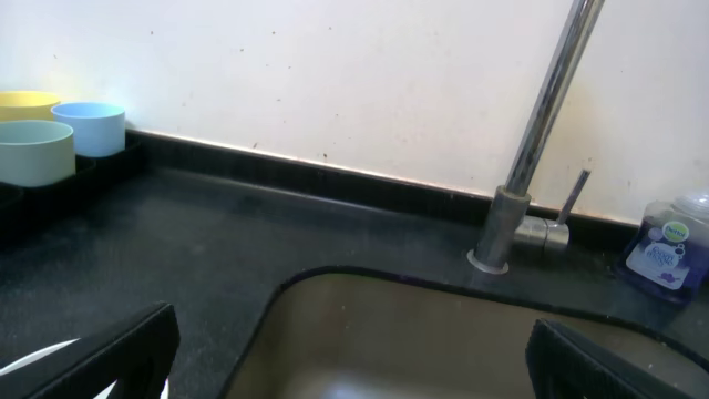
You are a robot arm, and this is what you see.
**Question:** Which direction word would guide someone correctly about where the pale green cup is relative to the faucet, left or right?
**Answer:** Left.

**Question:** Suppose the gripper grabbed at its current spot and missed the pale green cup; from the camera's view, was the pale green cup to the right or left of the miss?
**Answer:** Left.

**Question:** If a vertical line through the gripper splits the frame and I delete the piece lacking the faucet, is it the left or right piece that gets deleted?
**Answer:** Left.

**Question:** Which is safer from a crop that removes the top part of the photo, the faucet or the pale green cup?
**Answer:** The faucet.

